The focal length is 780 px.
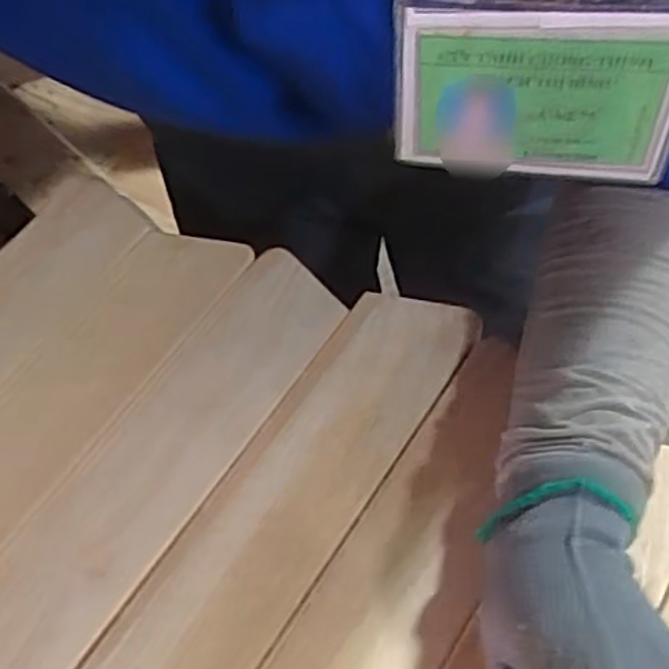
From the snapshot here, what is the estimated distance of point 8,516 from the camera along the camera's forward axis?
0.342m

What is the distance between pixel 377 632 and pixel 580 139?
205 mm

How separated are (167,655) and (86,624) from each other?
3.6 centimetres

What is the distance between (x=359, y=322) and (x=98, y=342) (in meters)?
0.132

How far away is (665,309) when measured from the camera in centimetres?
32.6

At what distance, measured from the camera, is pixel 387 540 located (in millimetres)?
334

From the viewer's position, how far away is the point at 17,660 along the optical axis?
307 mm

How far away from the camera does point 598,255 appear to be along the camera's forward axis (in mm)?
340

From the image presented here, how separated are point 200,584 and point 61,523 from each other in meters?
0.067

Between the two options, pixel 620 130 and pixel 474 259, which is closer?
pixel 620 130

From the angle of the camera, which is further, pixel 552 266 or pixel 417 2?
pixel 552 266

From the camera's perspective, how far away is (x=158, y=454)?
0.359 meters

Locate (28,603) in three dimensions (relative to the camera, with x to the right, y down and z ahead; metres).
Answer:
(-0.125, 0.110, 0.319)

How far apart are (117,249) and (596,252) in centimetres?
25.1

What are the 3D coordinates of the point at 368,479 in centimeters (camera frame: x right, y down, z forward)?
(1.5, 6.5, 35.0)

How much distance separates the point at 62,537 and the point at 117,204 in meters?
0.200

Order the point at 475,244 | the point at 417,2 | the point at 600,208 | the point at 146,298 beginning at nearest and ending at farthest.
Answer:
the point at 417,2, the point at 600,208, the point at 146,298, the point at 475,244

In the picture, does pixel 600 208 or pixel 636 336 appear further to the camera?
pixel 600 208

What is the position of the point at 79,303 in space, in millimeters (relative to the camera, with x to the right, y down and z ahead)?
(-134, -16, 412)

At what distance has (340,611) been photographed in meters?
0.317

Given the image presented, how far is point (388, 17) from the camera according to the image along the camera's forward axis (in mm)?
263

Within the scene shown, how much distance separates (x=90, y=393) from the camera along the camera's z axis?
0.379 meters

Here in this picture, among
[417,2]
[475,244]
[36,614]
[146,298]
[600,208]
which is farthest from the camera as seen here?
[475,244]
